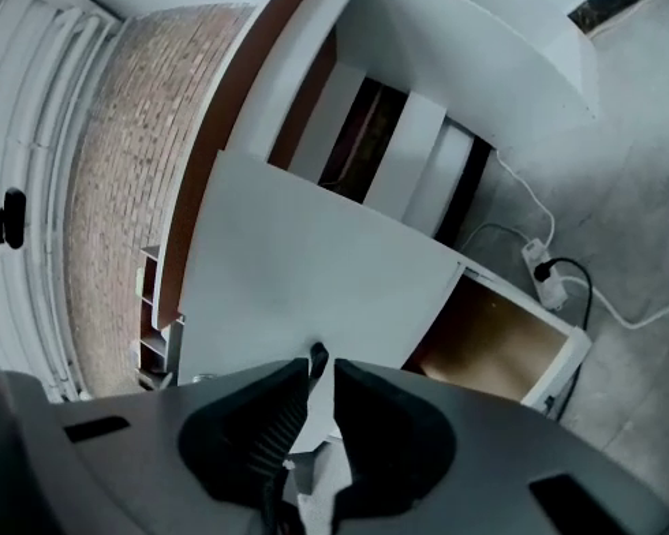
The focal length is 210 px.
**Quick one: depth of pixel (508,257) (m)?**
It's roughly 0.523 m from the lens.

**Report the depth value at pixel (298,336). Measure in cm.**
35.8 cm.

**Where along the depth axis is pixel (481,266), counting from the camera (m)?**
Roughly 0.318 m.

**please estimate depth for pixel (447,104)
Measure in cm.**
About 55.3 cm.

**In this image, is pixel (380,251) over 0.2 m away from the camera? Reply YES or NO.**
YES

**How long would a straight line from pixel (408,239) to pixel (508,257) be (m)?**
Straight line: 0.454 m.

